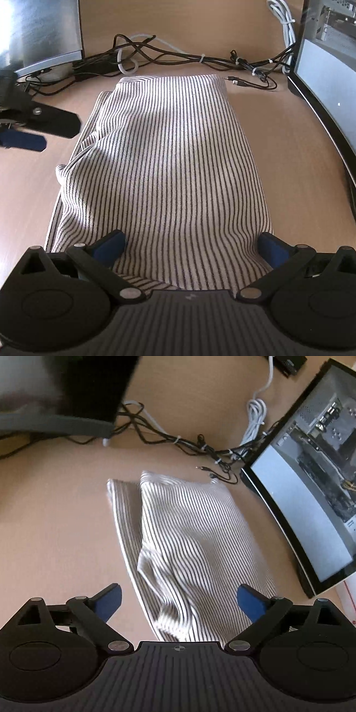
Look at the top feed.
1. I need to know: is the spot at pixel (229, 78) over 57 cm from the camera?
No
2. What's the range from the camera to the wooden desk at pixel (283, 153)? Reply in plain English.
The picture puts the wooden desk at pixel (283, 153) at a depth of 23.0 cm.
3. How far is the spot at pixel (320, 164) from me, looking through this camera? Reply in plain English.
In this image, the depth of the spot at pixel (320, 164) is roughly 21.8 cm.
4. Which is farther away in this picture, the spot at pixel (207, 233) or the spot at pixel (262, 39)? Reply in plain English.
Of the spot at pixel (207, 233) and the spot at pixel (262, 39), the more distant from the viewpoint is the spot at pixel (262, 39).
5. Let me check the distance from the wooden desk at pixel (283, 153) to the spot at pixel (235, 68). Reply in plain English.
The distance from the wooden desk at pixel (283, 153) to the spot at pixel (235, 68) is 28.0 cm.
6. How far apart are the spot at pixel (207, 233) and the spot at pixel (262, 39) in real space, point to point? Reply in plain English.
The vector from the spot at pixel (207, 233) to the spot at pixel (262, 39) has a length of 47.5 cm.
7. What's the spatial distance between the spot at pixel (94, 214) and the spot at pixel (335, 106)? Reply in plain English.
The vector from the spot at pixel (94, 214) to the spot at pixel (335, 106) has a length of 31.8 cm.
